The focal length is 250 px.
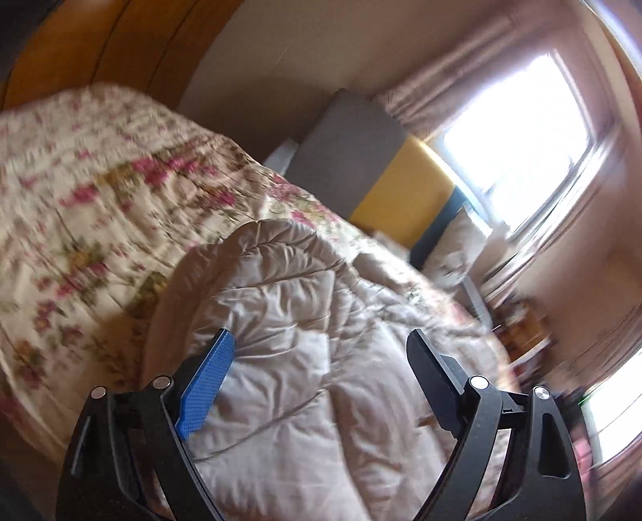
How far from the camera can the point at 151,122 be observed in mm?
349

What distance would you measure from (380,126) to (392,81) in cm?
35.0

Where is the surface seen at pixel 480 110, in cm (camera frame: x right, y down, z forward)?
(102.1, -101.3, 110.8)

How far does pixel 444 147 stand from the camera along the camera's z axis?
1278 millimetres

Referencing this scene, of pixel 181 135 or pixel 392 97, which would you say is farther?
pixel 392 97

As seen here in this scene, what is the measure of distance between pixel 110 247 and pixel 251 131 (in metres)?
1.27

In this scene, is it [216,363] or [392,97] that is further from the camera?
[392,97]

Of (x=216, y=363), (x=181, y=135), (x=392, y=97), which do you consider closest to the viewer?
(x=216, y=363)

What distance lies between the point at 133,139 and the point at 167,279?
0.30 m

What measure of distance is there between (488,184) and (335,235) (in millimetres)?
1596

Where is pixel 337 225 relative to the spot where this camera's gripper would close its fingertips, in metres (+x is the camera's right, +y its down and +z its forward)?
(0.034, -0.126, 0.394)

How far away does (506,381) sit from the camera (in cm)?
61.3

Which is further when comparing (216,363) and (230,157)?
(230,157)

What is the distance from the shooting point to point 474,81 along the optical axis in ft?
2.75

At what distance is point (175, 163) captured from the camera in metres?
0.32

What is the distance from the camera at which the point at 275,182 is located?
1.551 feet

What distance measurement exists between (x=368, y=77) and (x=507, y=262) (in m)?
1.72

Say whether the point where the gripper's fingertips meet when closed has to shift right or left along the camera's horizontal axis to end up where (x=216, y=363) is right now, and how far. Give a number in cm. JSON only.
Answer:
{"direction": "left", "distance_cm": 4.4}

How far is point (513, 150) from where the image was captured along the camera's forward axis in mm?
1235

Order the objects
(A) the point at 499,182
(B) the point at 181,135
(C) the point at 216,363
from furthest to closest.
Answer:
(A) the point at 499,182 > (B) the point at 181,135 > (C) the point at 216,363

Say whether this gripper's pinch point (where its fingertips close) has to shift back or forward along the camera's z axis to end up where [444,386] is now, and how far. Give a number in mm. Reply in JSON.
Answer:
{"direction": "back", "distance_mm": 55}

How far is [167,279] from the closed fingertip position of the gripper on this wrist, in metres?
0.16

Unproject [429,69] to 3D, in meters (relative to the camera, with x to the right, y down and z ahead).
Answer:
(0.546, -1.008, 0.867)

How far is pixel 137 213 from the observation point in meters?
0.23

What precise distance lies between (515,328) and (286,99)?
2413mm

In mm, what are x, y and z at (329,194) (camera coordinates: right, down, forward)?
(35, -337, 1096)

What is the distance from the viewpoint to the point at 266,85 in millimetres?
1046
